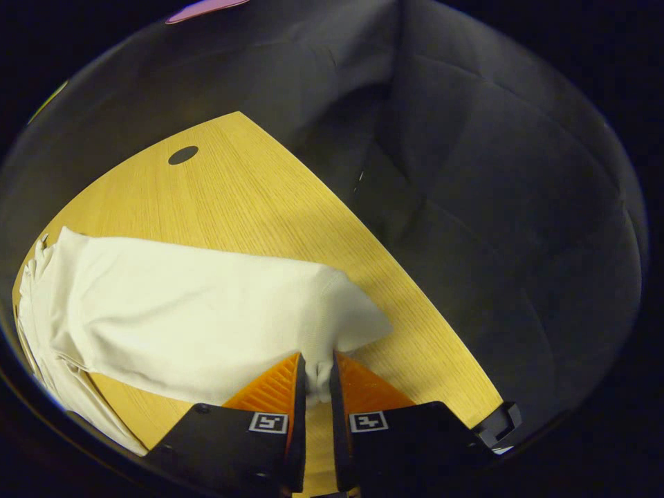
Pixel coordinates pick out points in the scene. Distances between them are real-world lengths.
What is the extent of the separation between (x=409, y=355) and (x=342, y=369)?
64 millimetres

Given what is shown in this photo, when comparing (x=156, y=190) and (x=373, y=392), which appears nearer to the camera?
(x=373, y=392)

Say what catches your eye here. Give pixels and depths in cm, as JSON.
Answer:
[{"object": "table", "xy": [261, 200], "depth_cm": 21.9}, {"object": "sleeve cuff", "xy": [351, 321], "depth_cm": 15.4}]

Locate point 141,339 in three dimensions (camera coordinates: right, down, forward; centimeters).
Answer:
(-16.5, 8.9, 12.4)

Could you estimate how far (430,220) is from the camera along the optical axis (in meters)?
0.498

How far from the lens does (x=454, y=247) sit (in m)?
0.469

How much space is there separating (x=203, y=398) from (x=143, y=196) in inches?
11.65

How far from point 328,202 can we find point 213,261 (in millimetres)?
130

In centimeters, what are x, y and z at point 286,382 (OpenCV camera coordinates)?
(-2.3, 8.1, 9.6)

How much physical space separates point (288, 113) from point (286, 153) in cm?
23.5

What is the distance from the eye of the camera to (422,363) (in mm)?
140

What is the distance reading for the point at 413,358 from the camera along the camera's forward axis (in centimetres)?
14.3

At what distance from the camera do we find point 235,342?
0.456ft

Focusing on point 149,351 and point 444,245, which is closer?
point 149,351

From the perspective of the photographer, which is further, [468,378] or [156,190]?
[156,190]

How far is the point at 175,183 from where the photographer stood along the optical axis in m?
0.234

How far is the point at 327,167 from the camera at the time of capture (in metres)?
0.575

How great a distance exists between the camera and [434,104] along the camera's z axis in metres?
0.321
